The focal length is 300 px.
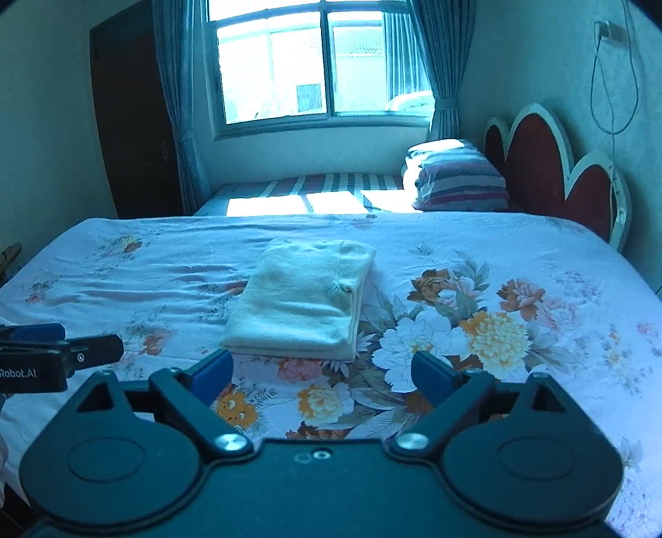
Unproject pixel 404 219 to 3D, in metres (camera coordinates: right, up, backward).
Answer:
(0.207, 0.156, -0.741)

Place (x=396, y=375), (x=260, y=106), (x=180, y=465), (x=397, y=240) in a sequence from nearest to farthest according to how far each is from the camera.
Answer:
1. (x=180, y=465)
2. (x=396, y=375)
3. (x=397, y=240)
4. (x=260, y=106)

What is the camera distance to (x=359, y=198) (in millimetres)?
1724

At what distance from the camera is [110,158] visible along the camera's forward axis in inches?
84.54

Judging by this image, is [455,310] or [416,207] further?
[416,207]

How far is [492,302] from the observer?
452mm

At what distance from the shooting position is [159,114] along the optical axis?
1.934m

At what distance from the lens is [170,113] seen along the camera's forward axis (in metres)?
1.813

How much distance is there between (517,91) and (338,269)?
1.798 m

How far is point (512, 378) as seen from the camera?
32.7 centimetres

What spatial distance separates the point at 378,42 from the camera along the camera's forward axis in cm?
169.5

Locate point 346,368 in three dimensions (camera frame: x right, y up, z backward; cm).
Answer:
(3.1, -11.0, -38.0)

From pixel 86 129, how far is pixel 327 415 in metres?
2.992

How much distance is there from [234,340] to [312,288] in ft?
0.482

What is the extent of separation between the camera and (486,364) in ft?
1.162

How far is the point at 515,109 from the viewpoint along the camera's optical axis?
138.2 cm

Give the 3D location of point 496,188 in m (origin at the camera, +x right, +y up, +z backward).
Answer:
(0.884, 0.469, -1.332)

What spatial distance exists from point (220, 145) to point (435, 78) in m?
1.618

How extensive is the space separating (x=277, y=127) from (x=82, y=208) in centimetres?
182.0

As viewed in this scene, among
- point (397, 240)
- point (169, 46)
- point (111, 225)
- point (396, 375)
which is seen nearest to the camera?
point (396, 375)

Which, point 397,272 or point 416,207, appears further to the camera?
point 416,207

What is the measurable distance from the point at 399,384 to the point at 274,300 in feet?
0.740

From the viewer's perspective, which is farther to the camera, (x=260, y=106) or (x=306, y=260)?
(x=260, y=106)
